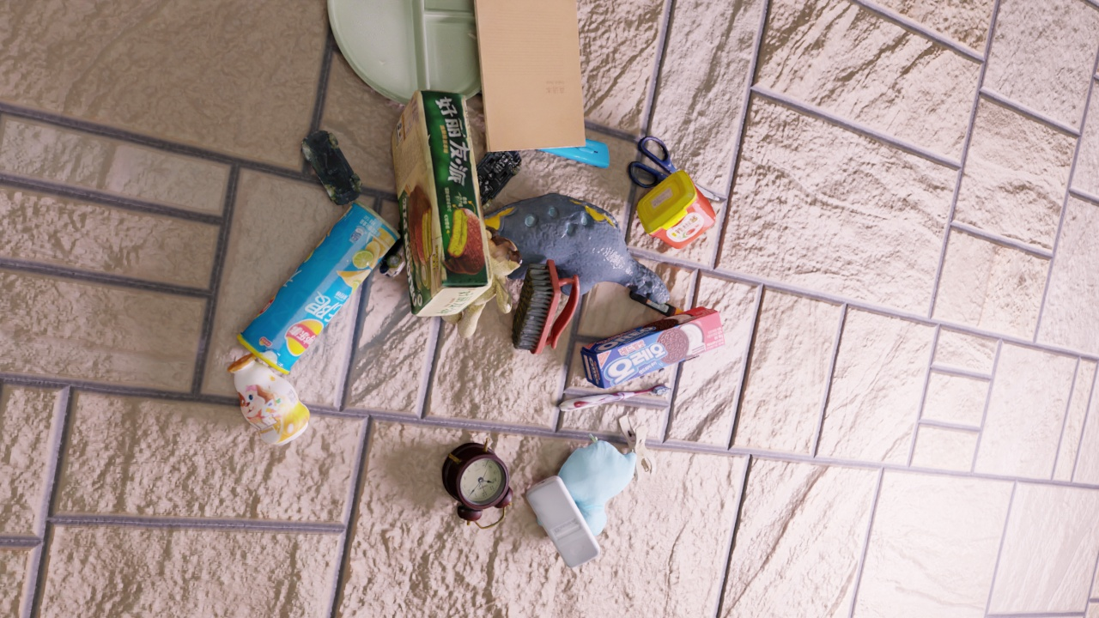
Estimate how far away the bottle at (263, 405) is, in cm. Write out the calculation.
Opposite edges: (239, 358), (294, 439)
Physical size across the view ≈ 11.4 cm
Size in the image = √((294 - 239)² + (439 - 358)²) = 98 px
Focal length ≈ 790 px
Distance from the camera = focal length · physical size / size in the image = 790 · 11.4 / 98 = 91.9 cm
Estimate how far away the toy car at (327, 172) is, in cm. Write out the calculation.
Opposite edges: (311, 133), (352, 202)
Physical size across the view ≈ 9.5 cm
Size in the image = √((352 - 311)² + (202 - 133)²) = 80 px
Distance from the camera = focal length · physical size / size in the image = 790 · 9.5 / 80 = 93.8 cm
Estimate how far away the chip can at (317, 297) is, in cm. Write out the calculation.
Opposite edges: (380, 216), (259, 358)
Physical size across the view ≈ 21.9 cm
Size in the image = √((380 - 259)² + (358 - 216)²) = 187 px
Distance from the camera = focal length · physical size / size in the image = 790 · 21.9 / 187 = 92.5 cm
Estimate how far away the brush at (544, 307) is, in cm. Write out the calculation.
Opposite edges: (551, 259), (525, 350)
Physical size across the view ≈ 12.4 cm
Size in the image = √((551 - 525)² + (350 - 259)²) = 95 px
Distance from the camera = focal length · physical size / size in the image = 790 · 12.4 / 95 = 103.1 cm
